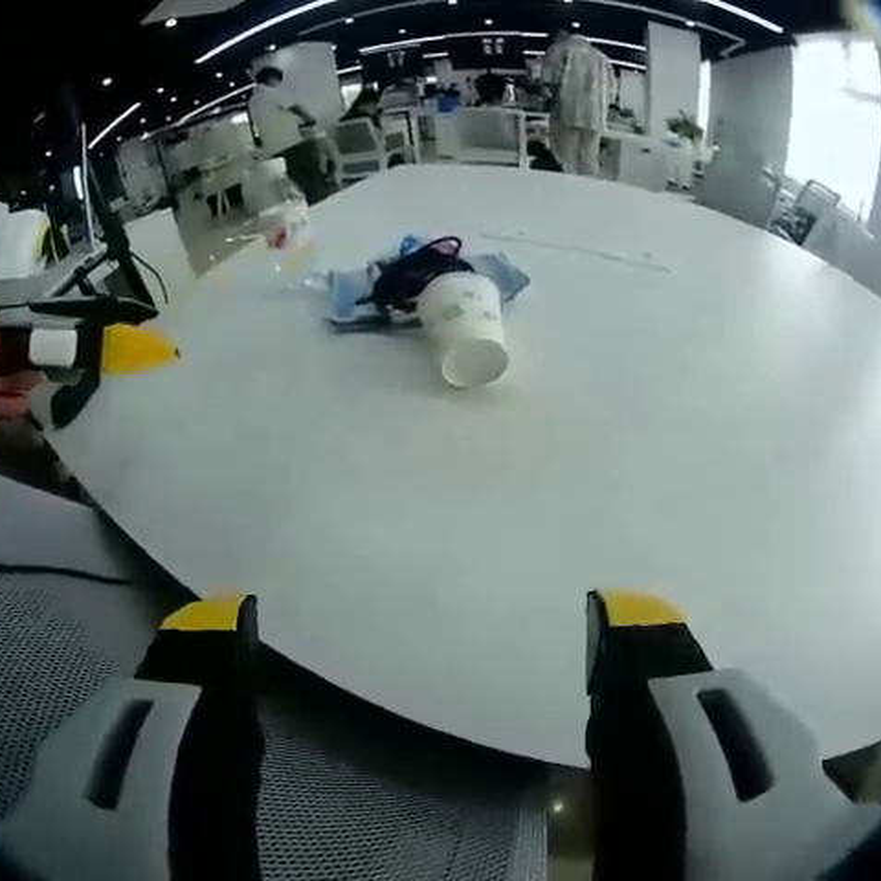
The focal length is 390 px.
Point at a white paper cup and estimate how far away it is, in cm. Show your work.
Pixel: (459, 307)
Edge pixels: (431, 341), (499, 318)
Size in pixels = sqrt((499 - 431)^2 + (341 - 318)^2) = 72 px
Actual size: about 5.5 cm
Distance = focal length * actual size / size in pixels = 390 * 5.5 / 72 = 29.8 cm
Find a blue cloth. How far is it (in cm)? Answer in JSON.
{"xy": [349, 289], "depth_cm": 40.7}
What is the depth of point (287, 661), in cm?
18.1
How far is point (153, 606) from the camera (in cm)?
20.3
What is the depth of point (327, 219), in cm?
66.9
